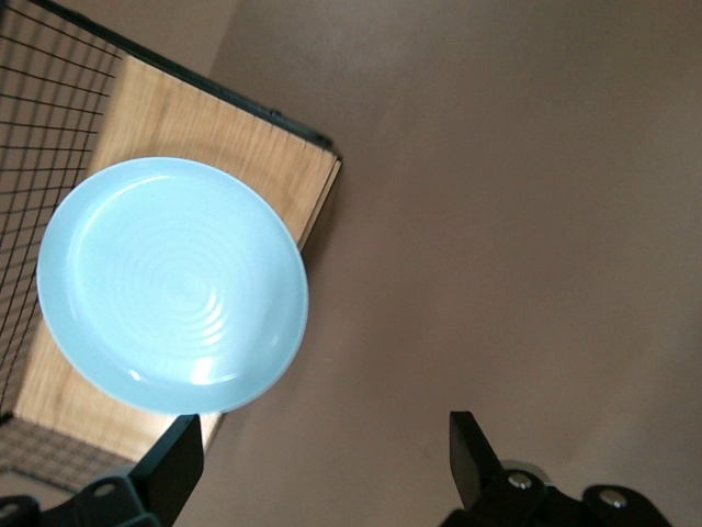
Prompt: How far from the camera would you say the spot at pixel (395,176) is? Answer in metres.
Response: Roughly 0.446 metres.

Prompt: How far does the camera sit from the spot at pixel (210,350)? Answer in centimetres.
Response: Roughly 30.3 centimetres.

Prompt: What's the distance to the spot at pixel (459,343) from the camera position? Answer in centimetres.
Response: Roughly 49.2 centimetres.

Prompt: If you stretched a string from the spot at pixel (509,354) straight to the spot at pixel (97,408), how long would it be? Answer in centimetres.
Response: Roughly 41.8 centimetres.

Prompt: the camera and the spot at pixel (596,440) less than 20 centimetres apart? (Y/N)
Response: N.

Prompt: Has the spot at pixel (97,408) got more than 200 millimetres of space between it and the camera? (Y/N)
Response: Y.

